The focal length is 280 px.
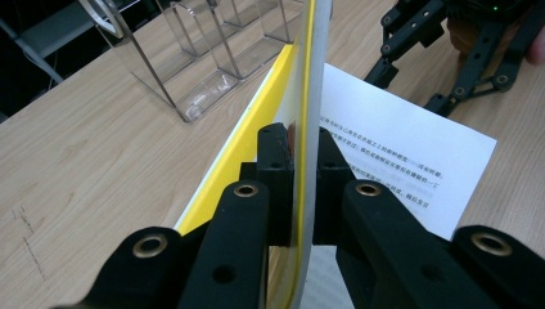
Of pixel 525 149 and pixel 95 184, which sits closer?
pixel 525 149

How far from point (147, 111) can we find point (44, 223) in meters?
0.153

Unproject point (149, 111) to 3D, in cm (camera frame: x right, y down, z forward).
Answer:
(-14.6, -5.1, 33.3)

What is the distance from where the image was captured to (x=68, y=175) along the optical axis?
0.972ft

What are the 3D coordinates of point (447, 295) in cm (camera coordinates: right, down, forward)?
(2.8, 2.2, 4.3)

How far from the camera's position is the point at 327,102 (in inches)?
6.92

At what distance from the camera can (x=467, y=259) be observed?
53 mm

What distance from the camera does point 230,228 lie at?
0.061 m

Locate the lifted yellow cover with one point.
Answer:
(302, 102)

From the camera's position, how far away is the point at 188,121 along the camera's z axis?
0.990ft

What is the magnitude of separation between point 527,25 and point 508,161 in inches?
3.53

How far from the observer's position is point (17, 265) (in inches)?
9.47

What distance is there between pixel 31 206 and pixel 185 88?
0.203m

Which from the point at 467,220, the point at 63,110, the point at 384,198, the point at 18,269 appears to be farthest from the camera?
the point at 63,110

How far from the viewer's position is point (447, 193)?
148 millimetres

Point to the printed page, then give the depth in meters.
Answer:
(392,155), 0.161 meters

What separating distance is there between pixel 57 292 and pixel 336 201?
0.250 meters

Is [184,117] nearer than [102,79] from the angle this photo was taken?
Yes

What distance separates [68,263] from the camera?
23.0cm
